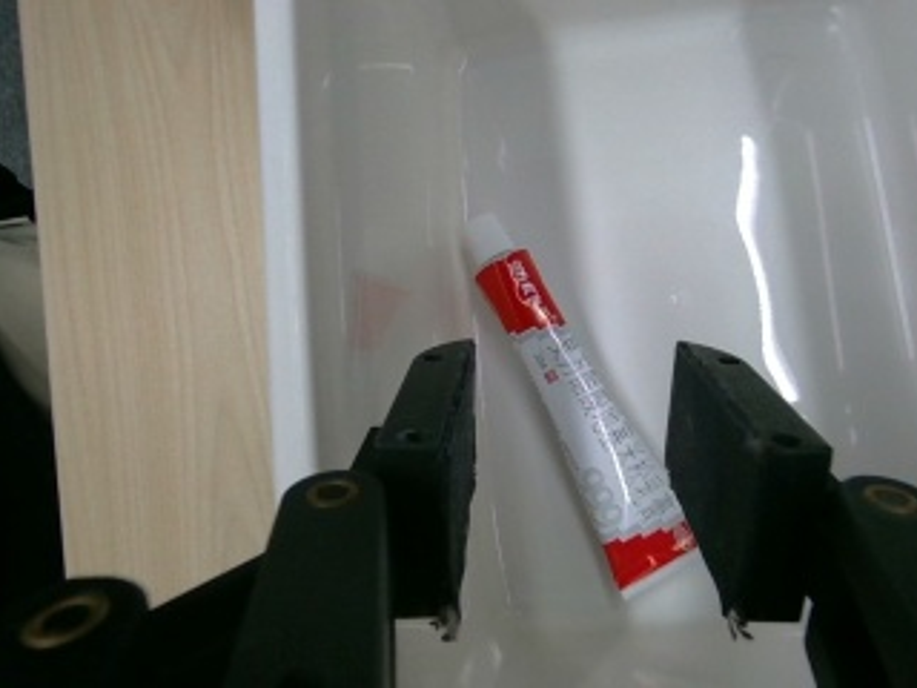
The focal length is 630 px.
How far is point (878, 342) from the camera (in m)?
0.214
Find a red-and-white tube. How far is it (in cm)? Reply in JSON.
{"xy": [574, 402], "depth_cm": 20.4}
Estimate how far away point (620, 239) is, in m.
0.227
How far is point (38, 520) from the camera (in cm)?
30.6
